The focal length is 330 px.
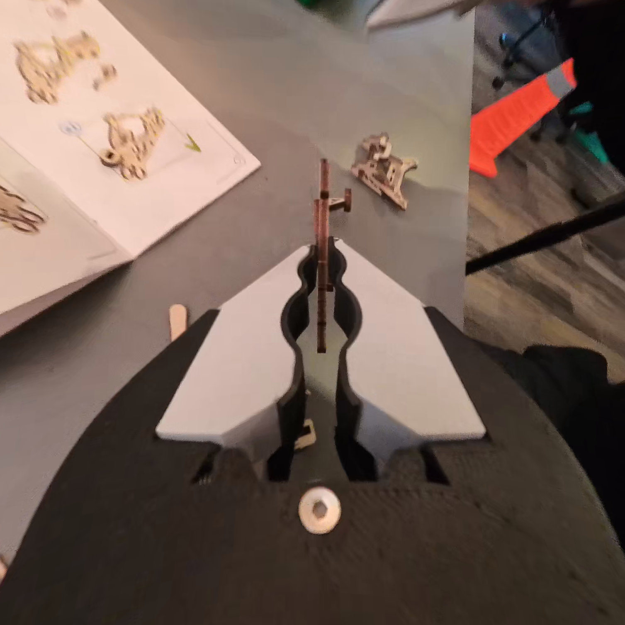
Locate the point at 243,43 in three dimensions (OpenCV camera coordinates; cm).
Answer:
(-4.6, -18.0, 20.5)

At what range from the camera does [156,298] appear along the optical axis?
0.489 feet

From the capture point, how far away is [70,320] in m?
0.133

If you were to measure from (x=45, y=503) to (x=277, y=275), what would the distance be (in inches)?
2.88

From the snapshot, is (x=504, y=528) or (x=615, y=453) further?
(x=615, y=453)

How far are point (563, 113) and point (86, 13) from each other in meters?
3.181

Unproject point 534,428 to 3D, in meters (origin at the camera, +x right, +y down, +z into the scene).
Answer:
(0.043, 0.022, 0.066)

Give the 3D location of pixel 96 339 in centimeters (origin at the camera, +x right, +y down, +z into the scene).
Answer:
(-8.5, 0.9, 13.6)

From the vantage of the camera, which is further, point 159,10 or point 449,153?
point 449,153

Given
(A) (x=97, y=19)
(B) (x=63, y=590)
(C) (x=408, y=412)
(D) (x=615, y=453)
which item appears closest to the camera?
(B) (x=63, y=590)

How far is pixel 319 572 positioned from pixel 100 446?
0.045m

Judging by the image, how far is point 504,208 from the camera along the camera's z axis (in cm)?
164.9

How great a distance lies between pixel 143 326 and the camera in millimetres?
145

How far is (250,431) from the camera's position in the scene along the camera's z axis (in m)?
0.069

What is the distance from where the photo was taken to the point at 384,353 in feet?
0.267

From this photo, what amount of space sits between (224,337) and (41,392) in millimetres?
86

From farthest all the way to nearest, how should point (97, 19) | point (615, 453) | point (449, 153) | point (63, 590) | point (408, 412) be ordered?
point (449, 153) → point (615, 453) → point (97, 19) → point (408, 412) → point (63, 590)

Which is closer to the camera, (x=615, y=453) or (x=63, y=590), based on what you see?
(x=63, y=590)

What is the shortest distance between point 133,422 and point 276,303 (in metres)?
0.045

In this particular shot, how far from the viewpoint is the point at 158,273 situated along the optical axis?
15.2 cm

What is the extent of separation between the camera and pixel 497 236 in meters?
1.548

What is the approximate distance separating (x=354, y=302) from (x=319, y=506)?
54 millimetres

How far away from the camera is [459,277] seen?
0.249 m
